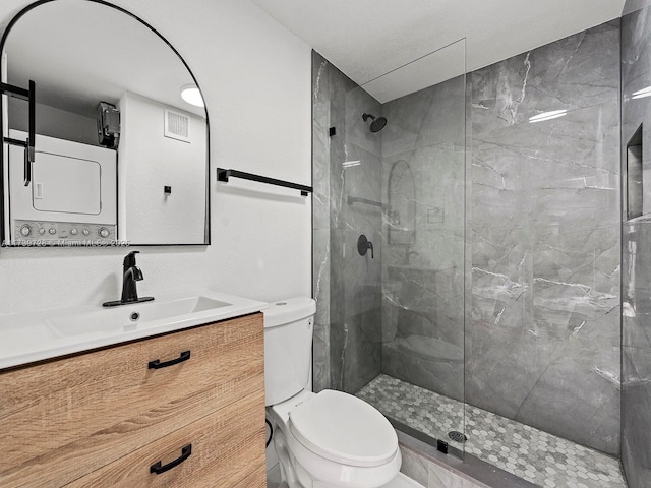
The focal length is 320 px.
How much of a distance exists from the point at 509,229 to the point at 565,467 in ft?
4.29

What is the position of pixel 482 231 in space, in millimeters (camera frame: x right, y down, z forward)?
(1069, -86, 2154)

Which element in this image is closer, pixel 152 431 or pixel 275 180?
pixel 152 431

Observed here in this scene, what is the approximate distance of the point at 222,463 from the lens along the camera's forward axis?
98cm

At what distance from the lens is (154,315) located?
3.71ft

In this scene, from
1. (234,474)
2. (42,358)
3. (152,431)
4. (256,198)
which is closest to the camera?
(42,358)

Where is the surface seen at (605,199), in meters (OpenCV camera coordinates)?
(1.55, -0.25, 1.75)

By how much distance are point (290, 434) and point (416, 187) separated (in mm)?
1374

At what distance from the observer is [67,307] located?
1.01 metres

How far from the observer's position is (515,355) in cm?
202

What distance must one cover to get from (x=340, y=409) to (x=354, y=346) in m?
0.71

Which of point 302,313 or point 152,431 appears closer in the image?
point 152,431

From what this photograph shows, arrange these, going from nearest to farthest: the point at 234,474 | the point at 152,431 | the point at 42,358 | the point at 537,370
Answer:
the point at 42,358 < the point at 152,431 < the point at 234,474 < the point at 537,370

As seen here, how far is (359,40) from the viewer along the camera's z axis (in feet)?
6.16

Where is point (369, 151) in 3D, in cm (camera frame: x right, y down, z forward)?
(28, -58, 198)

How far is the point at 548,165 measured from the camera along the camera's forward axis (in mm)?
1924

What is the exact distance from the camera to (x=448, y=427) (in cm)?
164

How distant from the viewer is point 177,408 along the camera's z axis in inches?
34.0

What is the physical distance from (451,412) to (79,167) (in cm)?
198

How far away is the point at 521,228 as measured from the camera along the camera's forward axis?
2006mm

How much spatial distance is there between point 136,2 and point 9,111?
61 centimetres

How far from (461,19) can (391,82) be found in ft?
1.54

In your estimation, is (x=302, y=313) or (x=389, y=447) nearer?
(x=389, y=447)
